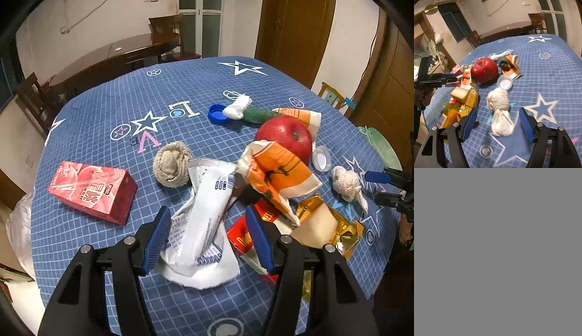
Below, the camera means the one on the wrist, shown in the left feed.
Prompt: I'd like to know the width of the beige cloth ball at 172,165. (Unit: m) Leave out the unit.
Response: 0.035

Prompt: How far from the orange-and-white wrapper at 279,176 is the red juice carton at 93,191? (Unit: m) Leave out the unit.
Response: 0.182

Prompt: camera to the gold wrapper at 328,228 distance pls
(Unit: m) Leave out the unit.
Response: 0.107

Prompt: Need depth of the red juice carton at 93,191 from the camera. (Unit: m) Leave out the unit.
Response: 0.134

